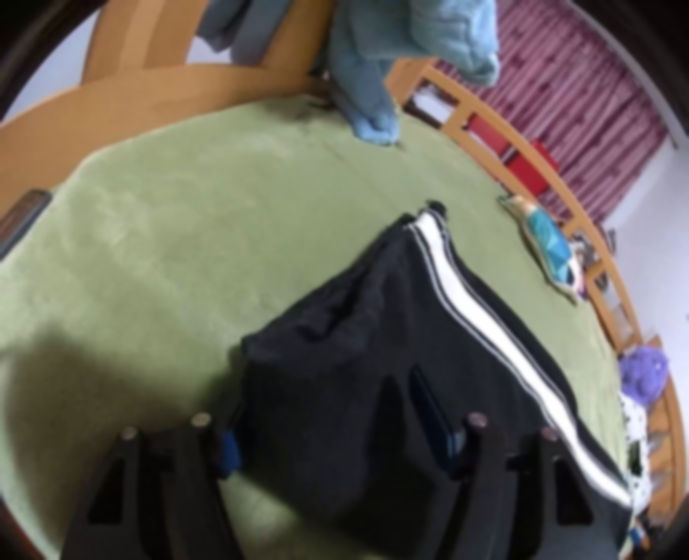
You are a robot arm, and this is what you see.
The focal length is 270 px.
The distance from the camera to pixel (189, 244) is 12 centimetres.
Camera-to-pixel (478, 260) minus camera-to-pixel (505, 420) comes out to 16 centimetres.
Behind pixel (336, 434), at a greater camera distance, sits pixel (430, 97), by 127 centimetres.
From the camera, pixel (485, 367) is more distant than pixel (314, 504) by 9 centimetres.
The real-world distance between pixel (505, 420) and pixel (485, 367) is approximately 4 centimetres.
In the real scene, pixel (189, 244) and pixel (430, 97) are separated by 199 centimetres, point to point.
